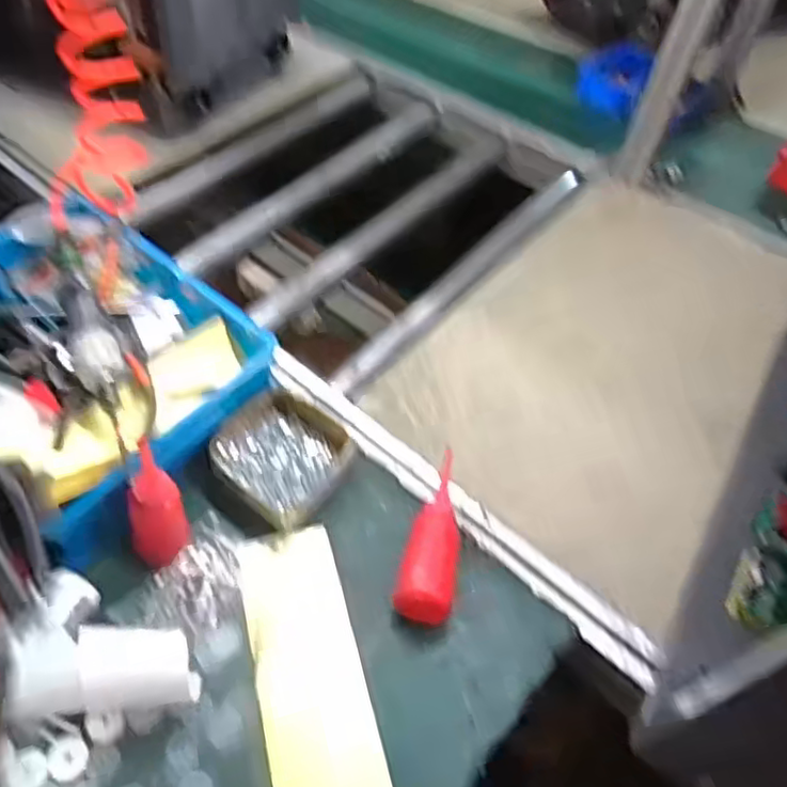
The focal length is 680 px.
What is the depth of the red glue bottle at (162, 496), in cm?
58.5
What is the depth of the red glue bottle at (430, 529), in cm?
63.4
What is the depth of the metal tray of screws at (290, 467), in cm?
67.7
